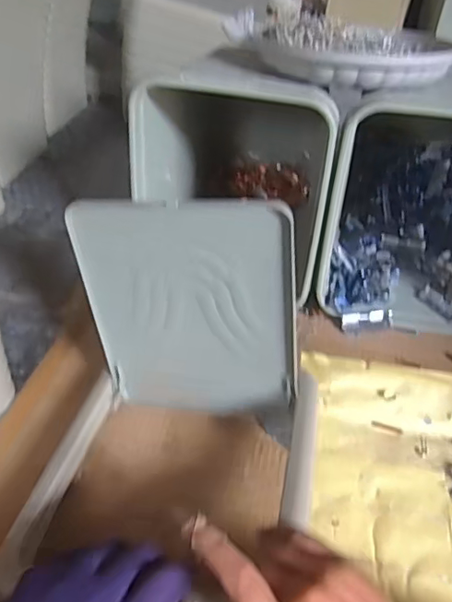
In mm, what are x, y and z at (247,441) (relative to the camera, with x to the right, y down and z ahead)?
(21, 135, 509)

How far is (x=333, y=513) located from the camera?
1.489ft

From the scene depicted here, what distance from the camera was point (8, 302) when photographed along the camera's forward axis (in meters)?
0.65

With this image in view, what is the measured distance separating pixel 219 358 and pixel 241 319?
0.05m

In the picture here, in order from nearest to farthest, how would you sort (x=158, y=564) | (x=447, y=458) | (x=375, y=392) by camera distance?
(x=158, y=564) → (x=447, y=458) → (x=375, y=392)

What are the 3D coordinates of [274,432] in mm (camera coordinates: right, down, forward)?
(47, 129, 517)

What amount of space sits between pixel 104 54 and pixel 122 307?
1292mm

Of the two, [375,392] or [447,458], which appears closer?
[447,458]

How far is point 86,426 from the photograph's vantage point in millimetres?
477

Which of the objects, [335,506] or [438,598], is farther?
[335,506]

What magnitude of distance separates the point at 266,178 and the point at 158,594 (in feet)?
2.17

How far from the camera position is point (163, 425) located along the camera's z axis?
51.4 centimetres

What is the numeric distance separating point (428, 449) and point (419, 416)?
39 millimetres

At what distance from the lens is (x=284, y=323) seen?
44.8 cm

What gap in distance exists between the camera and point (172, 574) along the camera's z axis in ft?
1.05

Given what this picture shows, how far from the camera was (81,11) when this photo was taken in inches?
39.31

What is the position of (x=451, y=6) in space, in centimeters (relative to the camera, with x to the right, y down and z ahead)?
(53.0, -68.7, 127.1)

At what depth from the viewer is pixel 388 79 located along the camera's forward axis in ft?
1.84

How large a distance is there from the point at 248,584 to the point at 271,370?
0.725 ft

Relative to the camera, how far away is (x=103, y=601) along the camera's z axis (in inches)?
11.96

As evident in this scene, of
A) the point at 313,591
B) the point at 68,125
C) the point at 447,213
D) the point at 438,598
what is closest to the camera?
the point at 313,591

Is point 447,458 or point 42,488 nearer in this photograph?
point 42,488

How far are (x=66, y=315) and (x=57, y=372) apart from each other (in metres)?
0.10
